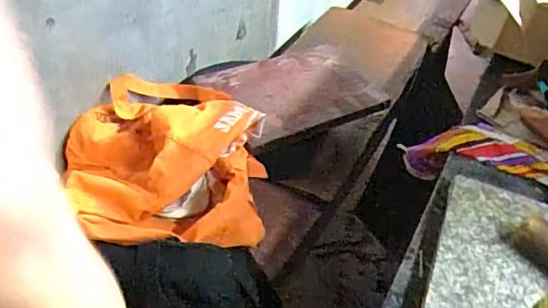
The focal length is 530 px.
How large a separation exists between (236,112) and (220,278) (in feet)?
0.823

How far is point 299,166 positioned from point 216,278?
29.8cm

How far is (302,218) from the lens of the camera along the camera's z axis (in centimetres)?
79.6

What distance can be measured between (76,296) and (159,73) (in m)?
0.777

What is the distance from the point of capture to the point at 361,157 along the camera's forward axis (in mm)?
877

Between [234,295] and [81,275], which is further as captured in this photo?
[234,295]

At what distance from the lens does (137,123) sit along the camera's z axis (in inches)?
30.06

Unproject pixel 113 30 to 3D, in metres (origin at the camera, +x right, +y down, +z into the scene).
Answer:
(-0.252, -0.194, 0.849)

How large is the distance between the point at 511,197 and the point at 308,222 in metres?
0.371

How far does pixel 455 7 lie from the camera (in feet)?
4.723

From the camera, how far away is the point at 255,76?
869mm

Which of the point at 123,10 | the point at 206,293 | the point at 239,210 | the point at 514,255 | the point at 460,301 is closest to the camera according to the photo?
the point at 460,301

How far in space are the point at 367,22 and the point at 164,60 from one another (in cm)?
55.0

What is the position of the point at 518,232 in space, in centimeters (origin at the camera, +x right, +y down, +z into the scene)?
(19.7, 6.3, 41.9)

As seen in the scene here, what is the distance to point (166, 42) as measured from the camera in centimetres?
86.6

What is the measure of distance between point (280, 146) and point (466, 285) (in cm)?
42.8

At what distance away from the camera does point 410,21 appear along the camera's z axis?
1.430 m

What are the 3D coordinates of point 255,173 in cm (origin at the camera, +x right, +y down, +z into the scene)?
(-2.6, 2.8, 76.1)

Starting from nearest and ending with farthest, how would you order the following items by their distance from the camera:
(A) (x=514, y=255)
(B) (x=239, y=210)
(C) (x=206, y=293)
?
(A) (x=514, y=255) < (C) (x=206, y=293) < (B) (x=239, y=210)

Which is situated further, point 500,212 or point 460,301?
point 500,212

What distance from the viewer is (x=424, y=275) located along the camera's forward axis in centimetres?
42.2

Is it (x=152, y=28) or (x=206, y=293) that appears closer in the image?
(x=206, y=293)

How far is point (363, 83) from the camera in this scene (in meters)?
0.892
